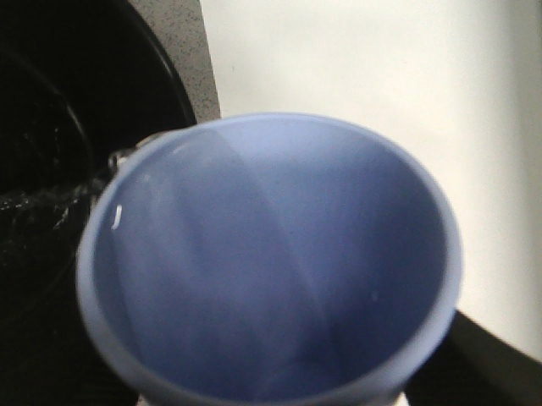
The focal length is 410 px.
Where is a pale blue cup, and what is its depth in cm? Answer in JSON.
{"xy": [269, 257], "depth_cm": 14.3}
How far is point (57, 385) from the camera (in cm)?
6.4
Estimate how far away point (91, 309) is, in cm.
7.3
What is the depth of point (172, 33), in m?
0.382
